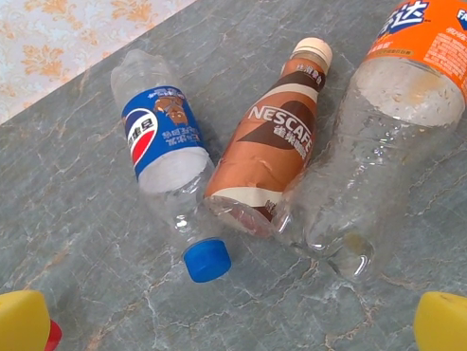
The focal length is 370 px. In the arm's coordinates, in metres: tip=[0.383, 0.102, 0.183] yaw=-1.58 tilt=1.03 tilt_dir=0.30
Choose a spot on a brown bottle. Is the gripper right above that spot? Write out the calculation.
Brown bottle: pixel (269, 149)
Going straight down, the gripper lands at: (354, 345)
Gap right in the image ≈ -0.025 m
Gap up in the image ≈ 0.114 m
Image right, in the arm's axes = (cos(yaw), sin(yaw)) = (cos(-1.58), sin(-1.58)) = (-0.009, -1.000)
Image up, in the arm's axes = (-sin(yaw), cos(yaw)) = (1.000, -0.009)
Move = gap right × image right + gap up × image up = -0.025 × (-0.009, -1.000) + 0.114 × (1.000, -0.009) = (0.114, 0.024) m
New position = tip + move = (0.383, 0.102) + (0.114, 0.024) = (0.497, 0.126) m
Length of the move = √(0.114² + 0.024²) = 0.116 m
Lined up (within 0.02 m)? 0.116 ≥ 0.02, so no
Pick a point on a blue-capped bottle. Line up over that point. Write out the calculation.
Blue-capped bottle: pixel (170, 157)
Going straight down, the gripper lands at: (354, 345)
Gap right in the image ≈ -0.105 m
Gap up in the image ≈ 0.130 m
Image right, in the arm's axes = (cos(yaw), sin(yaw)) = (cos(-1.58), sin(-1.58)) = (-0.009, -1.000)
Image up, in the arm's axes = (-sin(yaw), cos(yaw)) = (1.000, -0.009)
Move = gap right × image right + gap up × image up = -0.105 × (-0.009, -1.000) + 0.130 × (1.000, -0.009) = (0.131, 0.104) m
New position = tip + move = (0.383, 0.102) + (0.131, 0.104) = (0.514, 0.206) m
Length of the move = √(0.131² + 0.104²) = 0.167 m
Already lined up (within 0.02 m)? 0.167 ≥ 0.02, so no
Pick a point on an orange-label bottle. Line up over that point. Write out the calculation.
Orange-label bottle: pixel (440, 32)
Going straight down, the gripper lands at: (354, 345)
Gap right in the image ≈ 0.086 m
Gap up in the image ≈ 0.158 m
Image right, in the arm's axes = (cos(yaw), sin(yaw)) = (cos(-1.58), sin(-1.58)) = (-0.009, -1.000)
Image up, in the arm's axes = (-sin(yaw), cos(yaw)) = (1.000, -0.009)
Move = gap right × image right + gap up × image up = 0.086 × (-0.009, -1.000) + 0.158 × (1.000, -0.009) = (0.157, -0.087) m
New position = tip + move = (0.383, 0.102) + (0.157, -0.087) = (0.540, 0.015) m
Length of the move = √(0.157² + (-0.087)²) = 0.179 m
Already lined up (within 0.02 m)? 0.179 ≥ 0.02, so no
